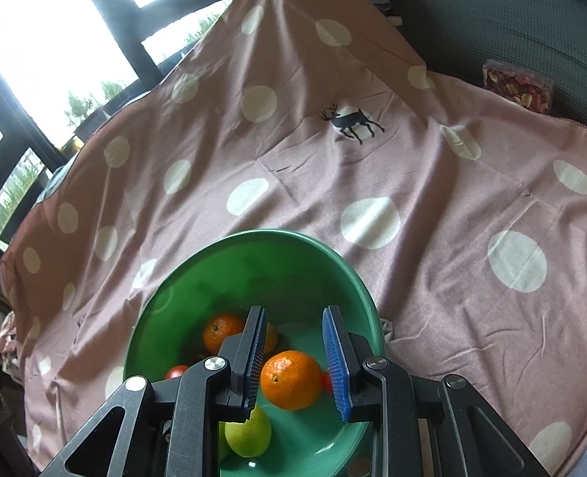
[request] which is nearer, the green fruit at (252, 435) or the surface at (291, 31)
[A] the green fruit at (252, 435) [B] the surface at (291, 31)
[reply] [A]
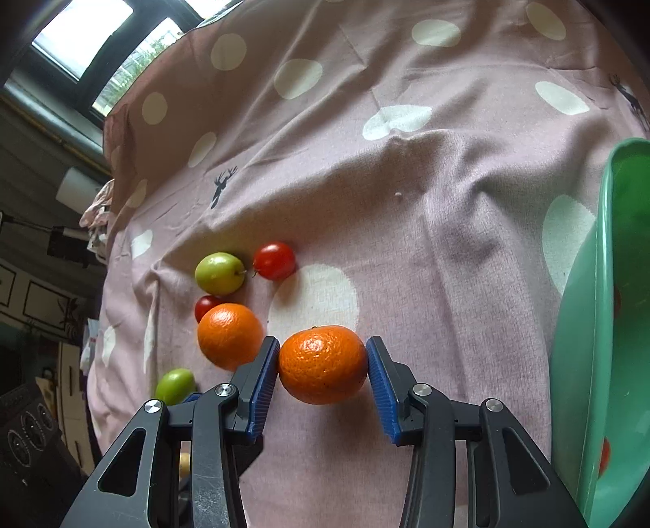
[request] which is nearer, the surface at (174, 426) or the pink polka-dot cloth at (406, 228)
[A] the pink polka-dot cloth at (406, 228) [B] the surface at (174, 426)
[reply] [B]
